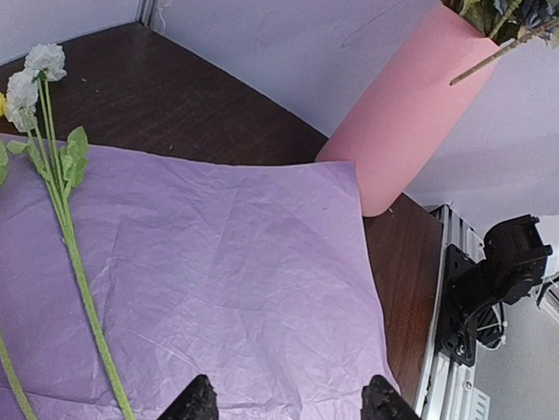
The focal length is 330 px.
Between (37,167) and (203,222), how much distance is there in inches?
7.22

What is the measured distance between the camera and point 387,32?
451 mm

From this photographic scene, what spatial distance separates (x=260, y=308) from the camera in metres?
0.284

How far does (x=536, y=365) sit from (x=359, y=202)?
42.9 centimetres

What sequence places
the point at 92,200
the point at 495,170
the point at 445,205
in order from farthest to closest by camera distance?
the point at 445,205 > the point at 495,170 > the point at 92,200

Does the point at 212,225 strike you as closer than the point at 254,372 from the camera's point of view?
No

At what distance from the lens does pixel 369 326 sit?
0.991 ft

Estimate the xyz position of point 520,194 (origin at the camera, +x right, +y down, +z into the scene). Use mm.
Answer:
(433, -31, 482)

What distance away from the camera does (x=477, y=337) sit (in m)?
0.371

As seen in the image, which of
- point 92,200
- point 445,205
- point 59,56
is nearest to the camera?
point 92,200

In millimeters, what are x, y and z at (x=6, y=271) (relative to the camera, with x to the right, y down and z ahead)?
(-230, 48, 207)

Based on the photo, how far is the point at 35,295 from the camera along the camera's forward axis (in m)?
0.209

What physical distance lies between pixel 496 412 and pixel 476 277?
0.187 m

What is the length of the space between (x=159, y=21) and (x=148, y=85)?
0.931 ft

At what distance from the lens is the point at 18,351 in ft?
0.581

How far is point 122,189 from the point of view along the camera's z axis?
30.7cm

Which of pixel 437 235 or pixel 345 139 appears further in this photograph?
pixel 437 235

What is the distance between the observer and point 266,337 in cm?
26.8

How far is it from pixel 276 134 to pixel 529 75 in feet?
1.332

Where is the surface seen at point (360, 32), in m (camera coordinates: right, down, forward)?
(0.129, -0.287, 0.469)

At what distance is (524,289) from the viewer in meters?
0.307

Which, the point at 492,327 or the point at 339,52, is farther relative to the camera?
the point at 339,52

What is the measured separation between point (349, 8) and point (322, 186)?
12.19 inches
